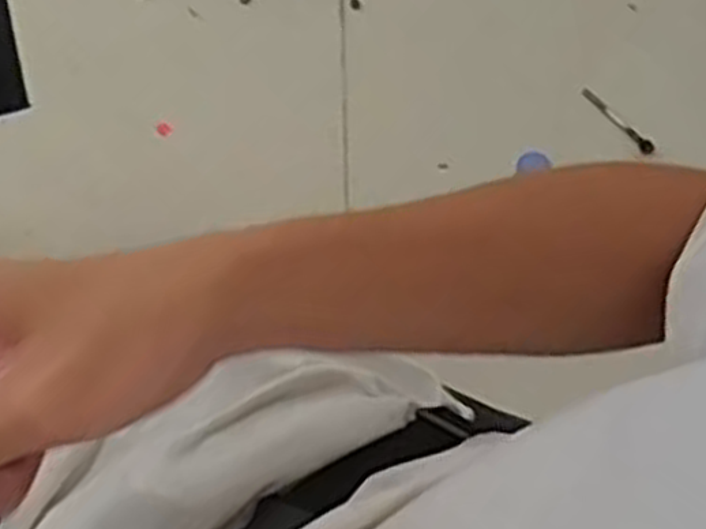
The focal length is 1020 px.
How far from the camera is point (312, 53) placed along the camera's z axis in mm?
1275

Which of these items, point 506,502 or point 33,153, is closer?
point 506,502

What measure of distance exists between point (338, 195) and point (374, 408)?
0.788 meters

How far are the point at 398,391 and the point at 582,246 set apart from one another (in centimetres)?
11.8

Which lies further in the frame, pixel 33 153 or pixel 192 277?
pixel 33 153

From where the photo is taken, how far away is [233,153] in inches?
50.11

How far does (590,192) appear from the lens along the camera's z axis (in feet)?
1.277

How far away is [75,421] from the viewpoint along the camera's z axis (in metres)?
0.313

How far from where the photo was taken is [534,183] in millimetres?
387

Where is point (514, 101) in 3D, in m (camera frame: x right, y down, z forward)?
(0.200, -0.201, 1.243)

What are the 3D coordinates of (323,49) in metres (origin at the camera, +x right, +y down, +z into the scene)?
(-0.037, -0.272, 1.271)

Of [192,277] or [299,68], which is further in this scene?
[299,68]

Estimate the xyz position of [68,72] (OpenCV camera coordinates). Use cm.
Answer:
(-36.4, -24.6, 129.5)

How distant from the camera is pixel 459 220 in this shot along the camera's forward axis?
1.229 ft

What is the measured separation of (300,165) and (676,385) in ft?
3.209

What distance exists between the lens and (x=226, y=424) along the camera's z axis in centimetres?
44.5

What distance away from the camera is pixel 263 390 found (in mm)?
460

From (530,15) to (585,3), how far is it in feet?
0.241

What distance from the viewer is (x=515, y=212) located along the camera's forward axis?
1.246 feet

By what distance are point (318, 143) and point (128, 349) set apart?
94.6 centimetres

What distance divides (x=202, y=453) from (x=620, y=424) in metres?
0.195
